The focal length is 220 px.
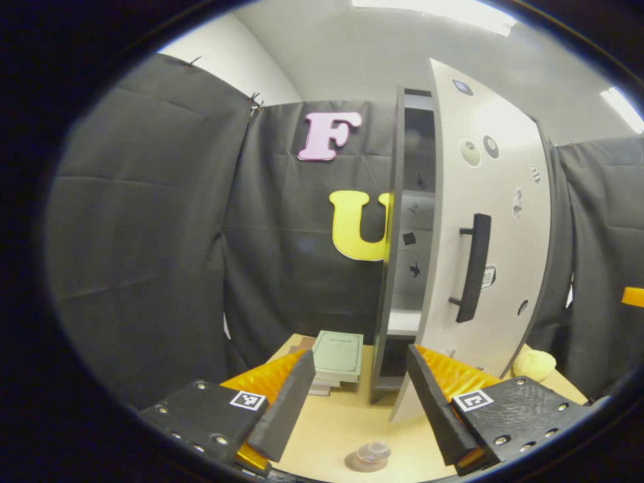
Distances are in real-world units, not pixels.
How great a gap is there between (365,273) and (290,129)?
891mm

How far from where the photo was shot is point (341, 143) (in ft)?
3.056

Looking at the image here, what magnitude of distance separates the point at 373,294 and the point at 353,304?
103mm

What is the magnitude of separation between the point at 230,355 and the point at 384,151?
141.0 centimetres

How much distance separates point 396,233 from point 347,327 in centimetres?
68.6

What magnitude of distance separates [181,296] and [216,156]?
715 millimetres

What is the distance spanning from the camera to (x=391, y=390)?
41.2 cm

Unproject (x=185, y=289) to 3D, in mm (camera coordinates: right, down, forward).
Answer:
(-583, 217, 745)

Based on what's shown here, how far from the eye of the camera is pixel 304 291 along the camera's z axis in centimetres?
93.1

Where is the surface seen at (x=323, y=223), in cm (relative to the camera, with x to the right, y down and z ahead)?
(0.6, -8.9, 91.5)

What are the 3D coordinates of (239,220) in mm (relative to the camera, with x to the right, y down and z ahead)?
(-393, -111, 953)

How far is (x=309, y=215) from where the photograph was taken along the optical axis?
3.051 feet

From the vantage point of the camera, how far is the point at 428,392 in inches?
2.84

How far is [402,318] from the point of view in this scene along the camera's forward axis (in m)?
0.472

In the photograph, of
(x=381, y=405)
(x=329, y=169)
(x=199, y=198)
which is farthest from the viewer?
(x=329, y=169)

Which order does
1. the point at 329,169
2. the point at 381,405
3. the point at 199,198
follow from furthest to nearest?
the point at 329,169, the point at 199,198, the point at 381,405

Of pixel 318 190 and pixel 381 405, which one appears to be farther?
pixel 318 190

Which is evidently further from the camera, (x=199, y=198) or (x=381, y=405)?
(x=199, y=198)

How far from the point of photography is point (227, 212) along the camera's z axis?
38.08 inches

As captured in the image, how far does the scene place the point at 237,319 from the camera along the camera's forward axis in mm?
961

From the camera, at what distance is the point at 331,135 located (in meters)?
0.941

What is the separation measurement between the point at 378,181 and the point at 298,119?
23.44 inches
